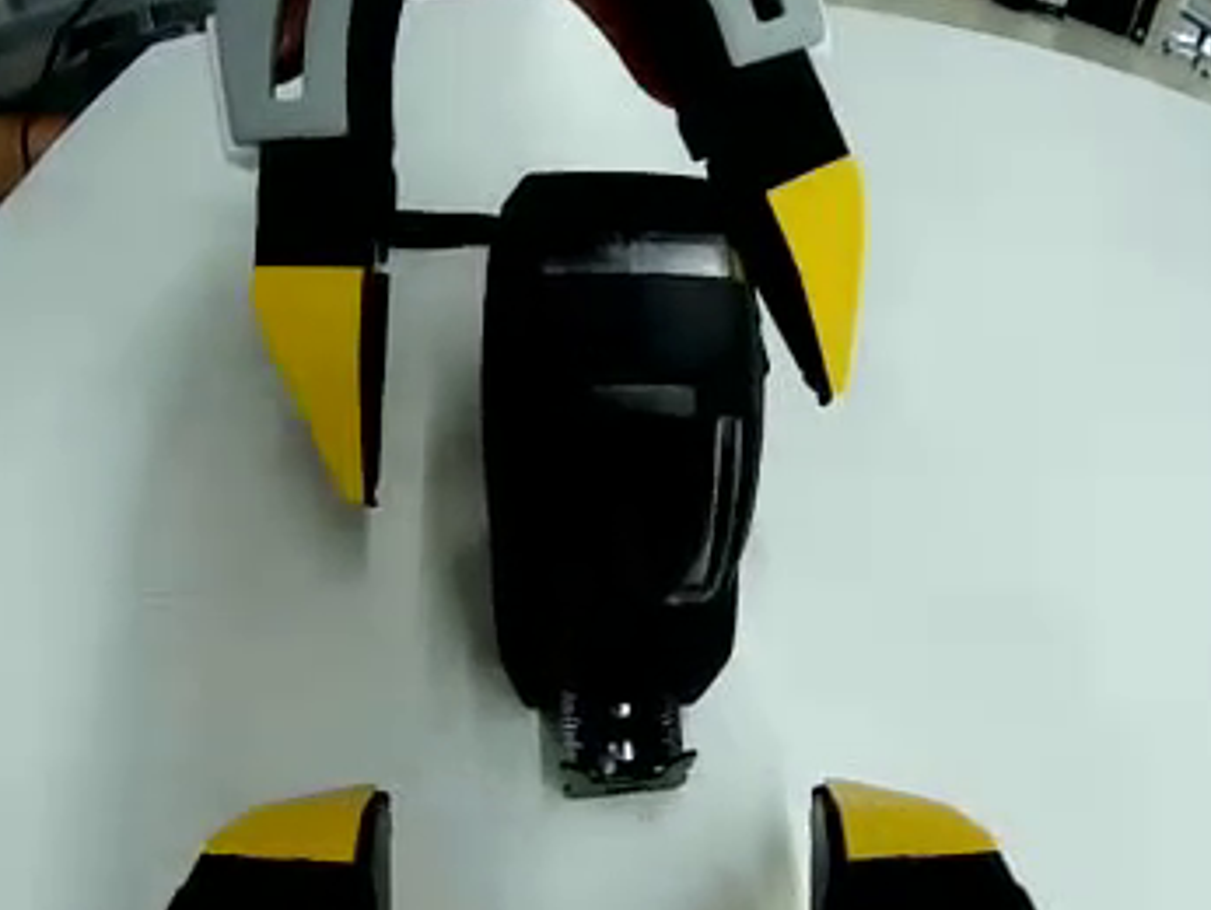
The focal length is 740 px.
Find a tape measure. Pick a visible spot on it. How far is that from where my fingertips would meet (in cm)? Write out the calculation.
Where the fingertips would meet: at (626, 782), depth ~ 12.5 cm
Tape measure: at (614, 456), depth ~ 10.6 cm
Forward = object depth - fingertip depth = 10.6 - 12.5 = -1.9 cm
Right of the fingertips ~ -0.3 cm
Down from the fingertips ~ -6.0 cm
Distance = sqrt(forward**2 + right**2 + down**2) = sqrt((-1.9)**2 + (-0.3)**2 + (-6.0)**2) = 6.3 cm
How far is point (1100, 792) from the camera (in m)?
0.134
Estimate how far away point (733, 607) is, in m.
0.129
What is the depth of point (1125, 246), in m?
0.287
